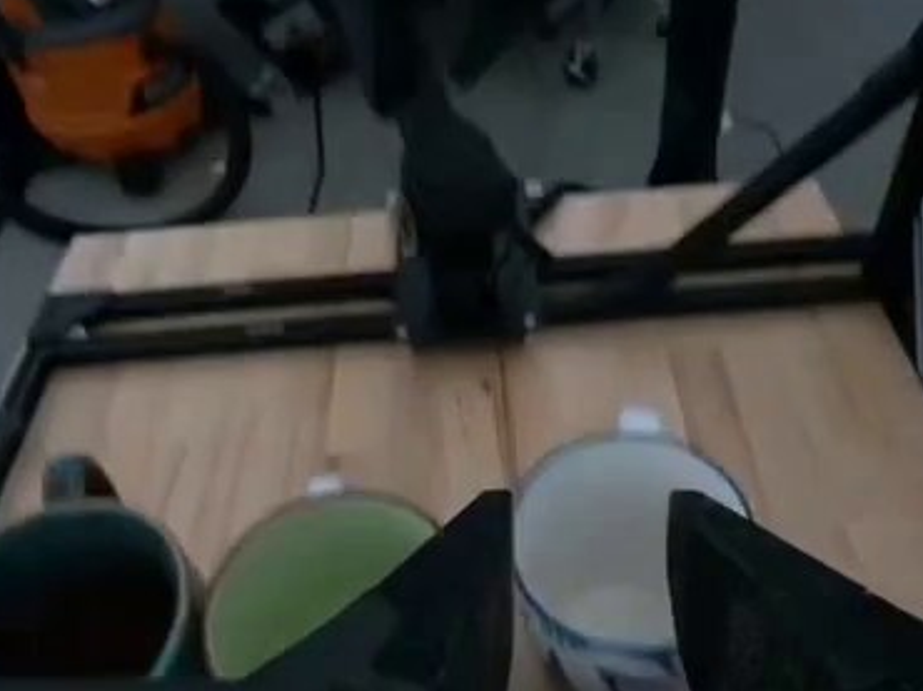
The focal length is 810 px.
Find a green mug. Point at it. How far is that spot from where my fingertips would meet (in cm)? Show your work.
Where the fingertips would meet: pixel (604, 536), depth ≈ 11.0 cm
Green mug: pixel (328, 547), depth ≈ 29.6 cm
Forward = object depth − fingertip depth = 29.6 − 11.0 = 18.6 cm
Right of the fingertips ≈ -8.4 cm
Down from the fingertips ≈ 3.7 cm
Straight-line distance = √(forward² + right² + down²) = √(18.6² + (-8.4)² + 3.7²) = 20.7 cm
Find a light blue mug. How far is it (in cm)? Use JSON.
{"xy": [599, 487], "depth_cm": 29.8}
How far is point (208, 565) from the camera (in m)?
0.564
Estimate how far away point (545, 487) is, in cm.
29.7
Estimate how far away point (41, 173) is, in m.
2.503
